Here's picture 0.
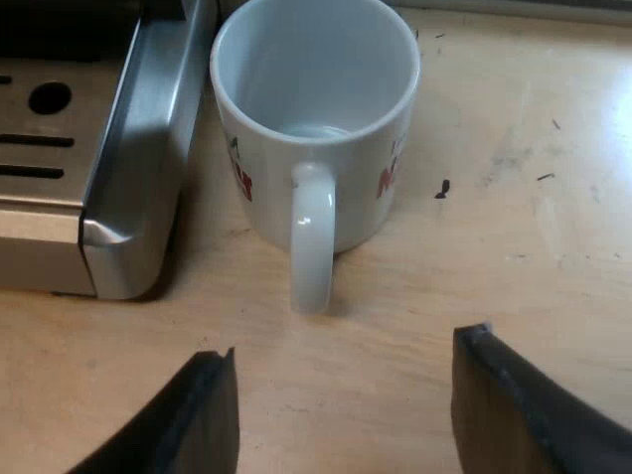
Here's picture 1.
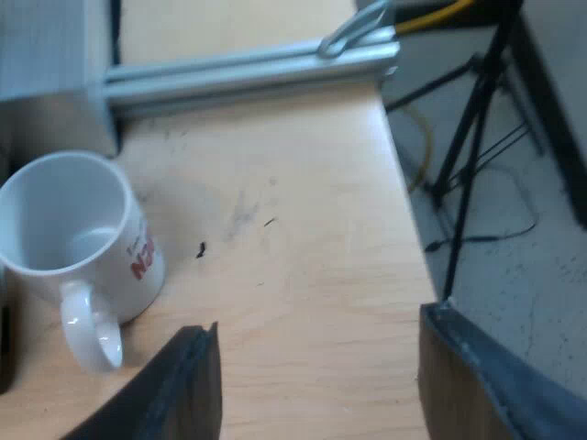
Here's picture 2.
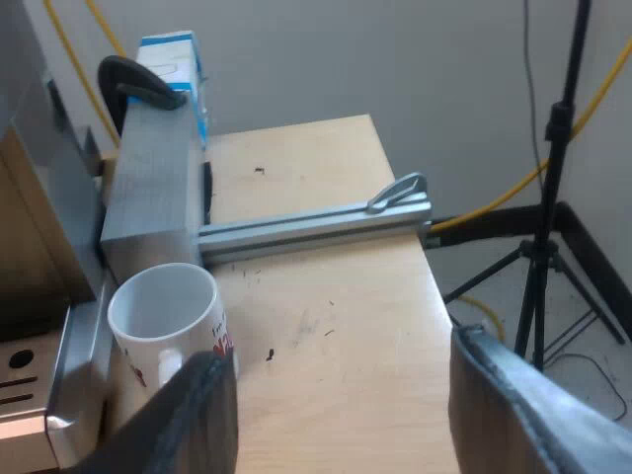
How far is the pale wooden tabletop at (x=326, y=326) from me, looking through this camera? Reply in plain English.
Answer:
Around 54.6 cm.
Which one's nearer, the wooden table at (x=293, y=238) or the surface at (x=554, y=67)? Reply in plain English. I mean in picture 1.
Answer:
The wooden table at (x=293, y=238) is the nearer one.
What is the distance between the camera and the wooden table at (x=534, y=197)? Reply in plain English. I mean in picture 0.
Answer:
I'd say 32.2 cm.
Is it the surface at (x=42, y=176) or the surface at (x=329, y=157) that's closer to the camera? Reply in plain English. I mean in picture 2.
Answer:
Looks like the surface at (x=42, y=176).
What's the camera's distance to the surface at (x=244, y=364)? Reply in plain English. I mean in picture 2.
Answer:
It's 52.1 cm away.
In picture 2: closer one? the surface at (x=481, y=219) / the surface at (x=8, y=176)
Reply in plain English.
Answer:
Going with the surface at (x=8, y=176).
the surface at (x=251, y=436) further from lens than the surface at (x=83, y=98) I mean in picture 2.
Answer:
nope
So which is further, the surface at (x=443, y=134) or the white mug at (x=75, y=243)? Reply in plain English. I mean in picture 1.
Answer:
The farther one is the surface at (x=443, y=134).
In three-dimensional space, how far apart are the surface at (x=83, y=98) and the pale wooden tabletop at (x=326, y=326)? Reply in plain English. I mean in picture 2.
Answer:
I get 100.8 cm.
